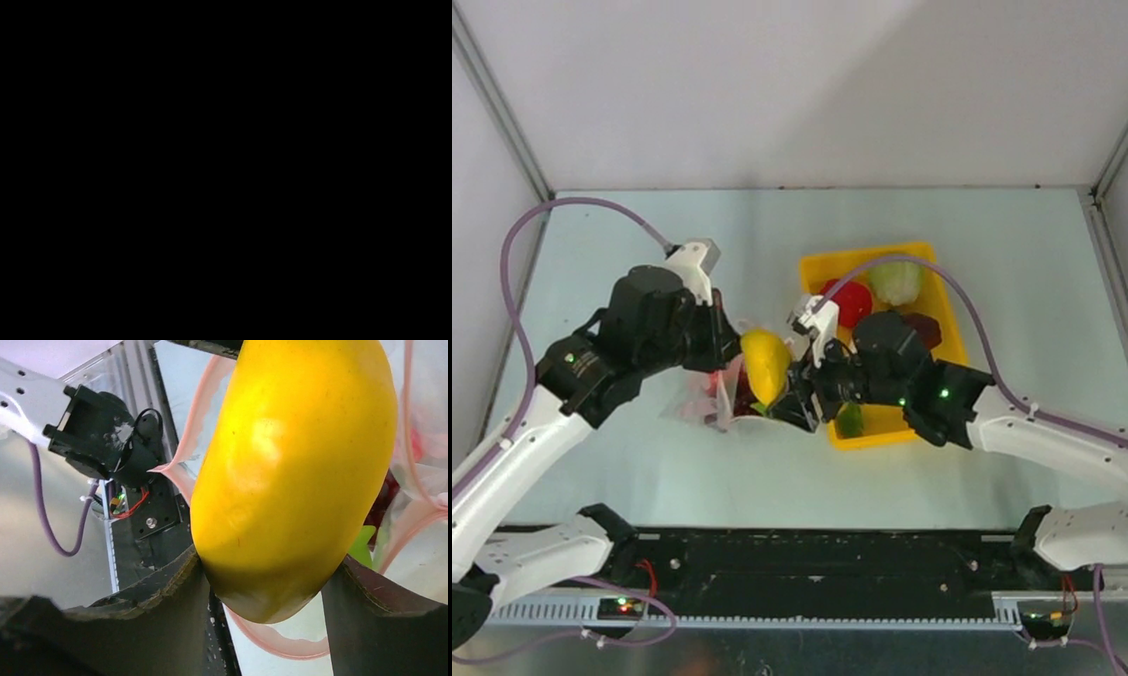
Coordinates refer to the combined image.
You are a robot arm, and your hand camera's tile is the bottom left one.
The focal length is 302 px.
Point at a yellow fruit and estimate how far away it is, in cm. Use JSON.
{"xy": [294, 473], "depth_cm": 7.8}
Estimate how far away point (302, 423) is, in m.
0.073
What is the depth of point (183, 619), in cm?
8.9
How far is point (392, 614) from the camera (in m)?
0.060
